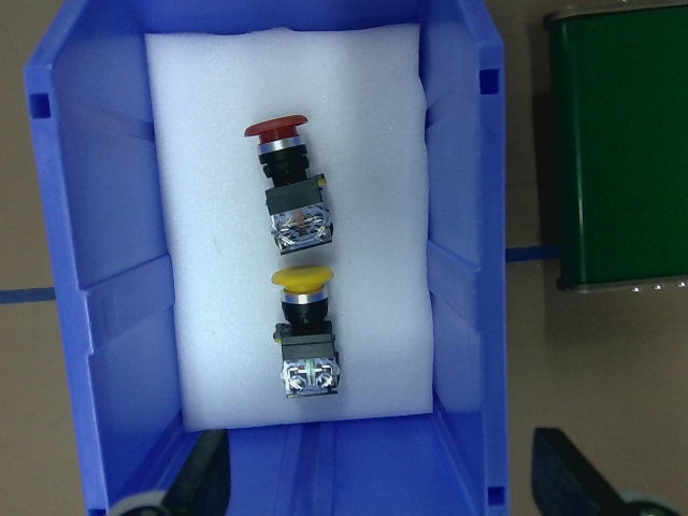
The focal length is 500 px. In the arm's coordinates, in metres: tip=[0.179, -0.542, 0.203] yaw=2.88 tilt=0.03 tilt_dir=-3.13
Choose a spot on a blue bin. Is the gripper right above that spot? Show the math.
Blue bin: pixel (438, 462)
Where the gripper would land: (360, 317)
Offset right in the image: about 0.044 m
Offset up in the image: about -0.079 m
Image right, in the arm's axes = (cos(yaw), sin(yaw)) = (cos(2.88), sin(2.88)) = (-0.966, 0.259)
Image up, in the arm's axes = (-sin(yaw), cos(yaw)) = (-0.259, -0.966)
Move = offset right * image right + offset up * image up = 0.044 * (-0.966, 0.259) + (-0.079) * (-0.259, -0.966) = (-0.022, 0.088) m
Target = tip + move = (0.179, -0.542) + (-0.022, 0.088) = (0.157, -0.454) m
Length of the move = sqrt((-0.022)^2 + 0.088^2) = 0.091 m
Lined up (within 0.02 m)? 0.091 >= 0.02, so no
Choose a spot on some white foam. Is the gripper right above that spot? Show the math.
White foam: pixel (352, 81)
Where the gripper would land: (360, 317)
Offset right in the image: about -0.003 m
Offset up in the image: about 0.153 m
Image right, in the arm's axes = (cos(yaw), sin(yaw)) = (cos(2.88), sin(2.88)) = (-0.966, 0.259)
Image up, in the arm's axes = (-sin(yaw), cos(yaw)) = (-0.259, -0.966)
Move = offset right * image right + offset up * image up = -0.003 * (-0.966, 0.259) + 0.153 * (-0.259, -0.966) = (-0.037, -0.149) m
Target = tip + move = (0.179, -0.542) + (-0.037, -0.149) = (0.142, -0.691) m
Length of the move = sqrt((-0.037)^2 + (-0.149)^2) = 0.154 m
Lined up (within 0.02 m)? 0.154 >= 0.02, so no
